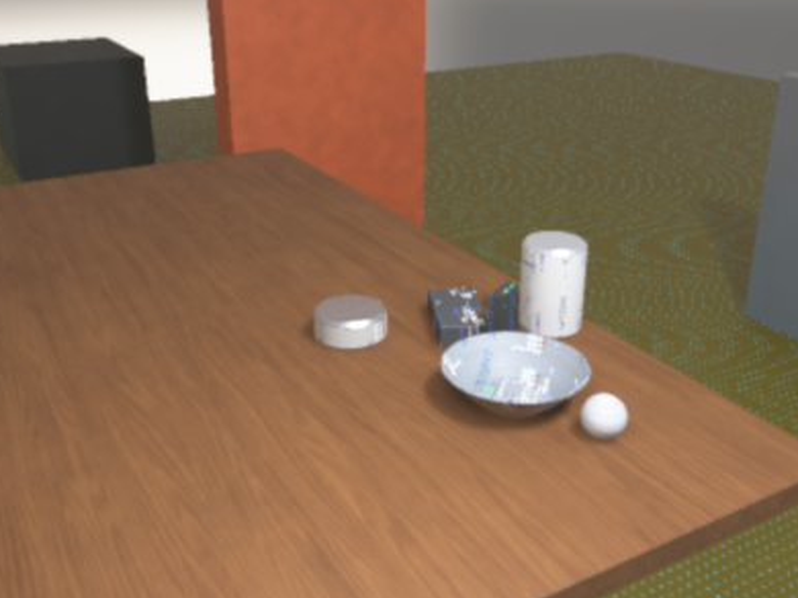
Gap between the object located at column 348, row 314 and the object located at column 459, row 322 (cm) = 5.8
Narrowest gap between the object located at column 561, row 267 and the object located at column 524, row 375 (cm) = 7.1
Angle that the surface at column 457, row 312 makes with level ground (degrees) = 0
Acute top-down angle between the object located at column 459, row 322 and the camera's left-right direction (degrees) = 84
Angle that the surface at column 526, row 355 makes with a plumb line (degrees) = 46
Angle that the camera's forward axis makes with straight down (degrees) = 66
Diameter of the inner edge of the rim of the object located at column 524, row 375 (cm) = 14.6
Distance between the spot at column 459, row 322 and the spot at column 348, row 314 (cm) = 12.7
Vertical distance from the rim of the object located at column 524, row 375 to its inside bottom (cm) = 3.5
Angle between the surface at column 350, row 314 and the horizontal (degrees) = 2
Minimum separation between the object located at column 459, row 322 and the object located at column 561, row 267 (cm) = 4.4
